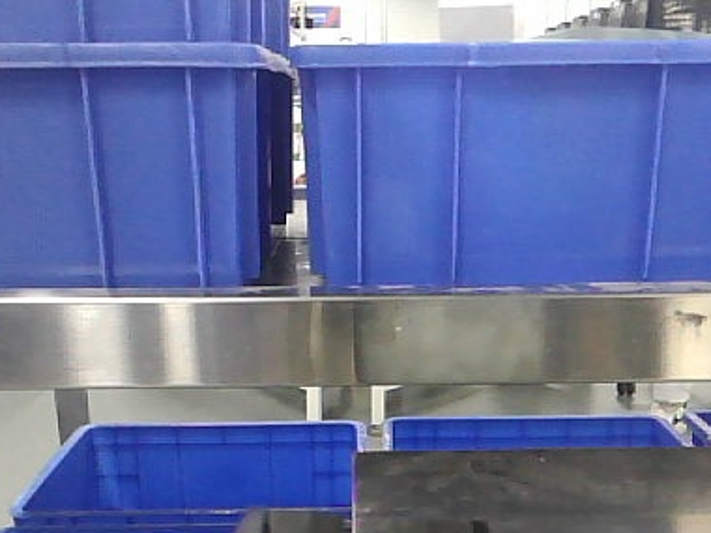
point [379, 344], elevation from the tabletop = 72 mm
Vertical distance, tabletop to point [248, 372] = 55 mm
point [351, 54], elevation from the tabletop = 249 mm
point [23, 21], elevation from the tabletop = 272 mm
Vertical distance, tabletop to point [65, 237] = 135 mm
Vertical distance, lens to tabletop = 235 mm
